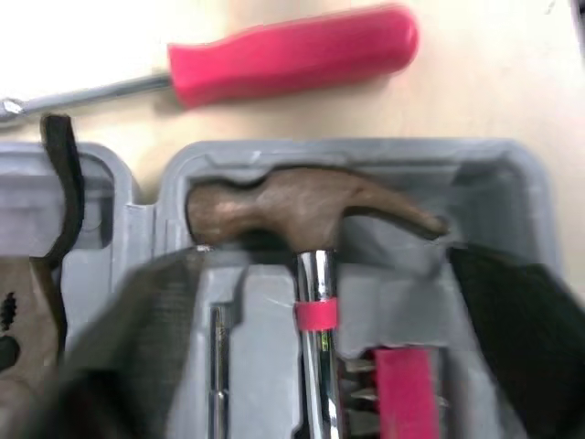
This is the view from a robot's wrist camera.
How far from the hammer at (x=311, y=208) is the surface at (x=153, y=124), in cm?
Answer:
7.1 cm
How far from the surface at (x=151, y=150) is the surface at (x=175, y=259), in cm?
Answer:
6.5 cm
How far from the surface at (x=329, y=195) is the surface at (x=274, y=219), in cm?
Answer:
1.9 cm
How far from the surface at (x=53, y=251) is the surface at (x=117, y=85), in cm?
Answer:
6.7 cm
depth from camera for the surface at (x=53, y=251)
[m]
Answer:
0.115 m
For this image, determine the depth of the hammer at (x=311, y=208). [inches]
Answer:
4.4 in
